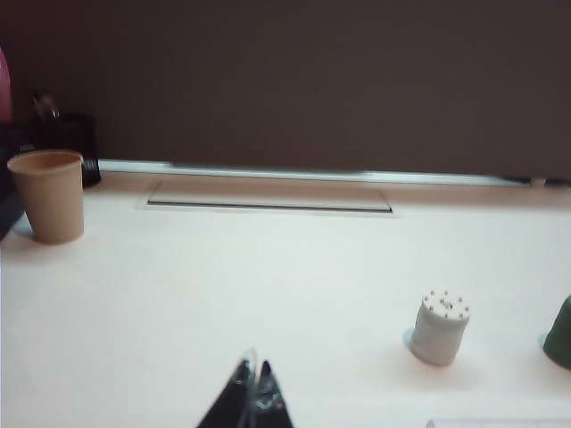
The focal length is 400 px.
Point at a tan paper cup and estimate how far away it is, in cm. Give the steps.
Position in the image: (50, 195)
Opposite edges: (45, 151), (47, 244)
Size in pixels = √((47 - 45)² + (244 - 151)²) = 93 px
Real size ≈ 11.3 cm
Distance = focal length × real size / size in pixels = 400 × 11.3 / 93 = 48.6 cm
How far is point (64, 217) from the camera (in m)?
0.472
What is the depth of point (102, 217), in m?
0.554
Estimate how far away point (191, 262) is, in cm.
46.3
